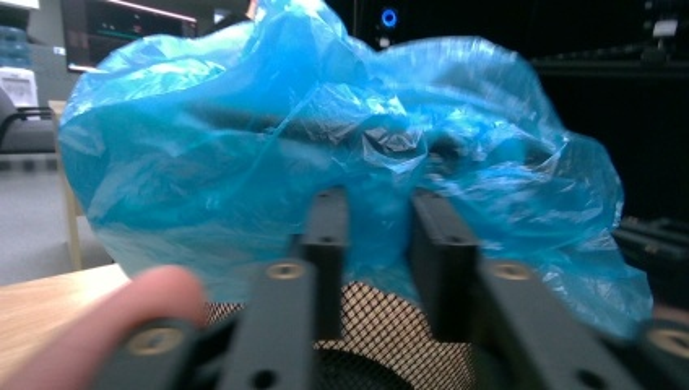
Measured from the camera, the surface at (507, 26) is 118 cm away.
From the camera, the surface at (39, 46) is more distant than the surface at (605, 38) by 250 cm.
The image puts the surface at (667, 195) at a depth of 94 cm.
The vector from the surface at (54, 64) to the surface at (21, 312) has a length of 437 cm.
